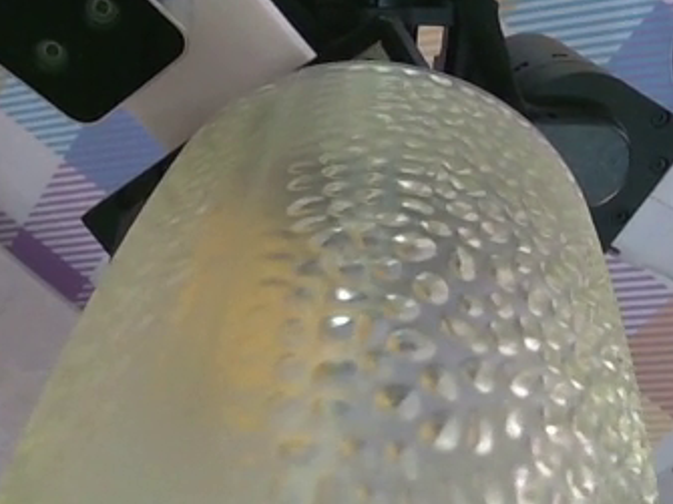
> Is point (326, 115) nearer the camera than point (639, 328) is?
yes
> Find the depth of point (346, 93). Measure in cm. Number only.
11
> Give me the range from the camera to point (519, 167). Measure in cm. Number only.
10
> What depth would a depth sensor at the camera report for point (53, 131), in cm? Number only.
78
> So how far away from us is point (13, 420) in this picture, in cm? Number only.
57
> More than 12 cm between the camera and point (91, 117)?
yes
> I need the actual distance from point (519, 167) to point (639, 328), not the on-screen one. Measure in cm. Number only.
66
